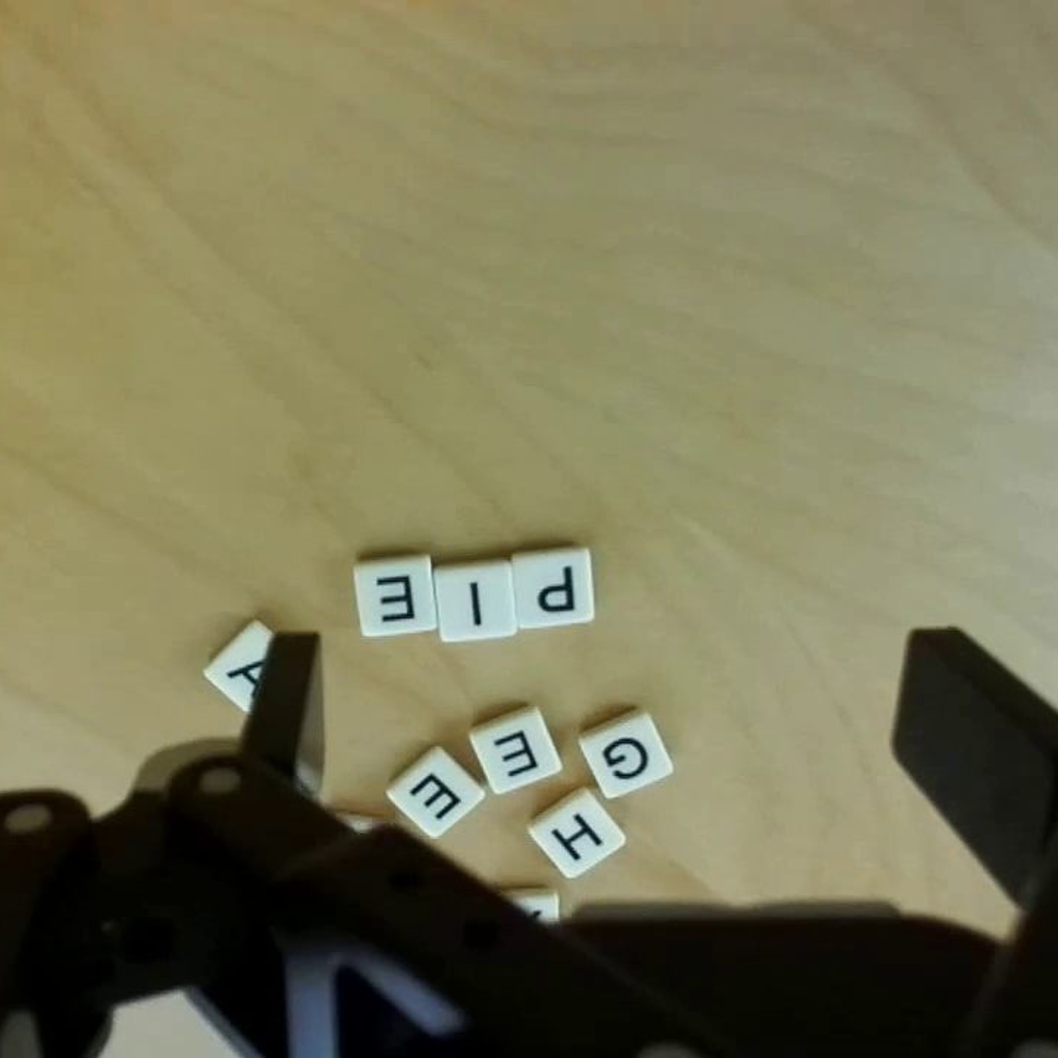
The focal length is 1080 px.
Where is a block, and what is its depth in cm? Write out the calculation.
Position in the image: (516, 748)
Edge pixels: (479, 765), (550, 736)
Size in pixels = √((550 - 479)² + (765 - 736)²) = 77 px
Actual size ≈ 1.9 cm
Distance = focal length · actual size / size in pixels = 1080 · 1.9 / 77 = 26.6 cm
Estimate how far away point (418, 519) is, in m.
0.256
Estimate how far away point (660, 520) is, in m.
0.256
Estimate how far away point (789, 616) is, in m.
0.263
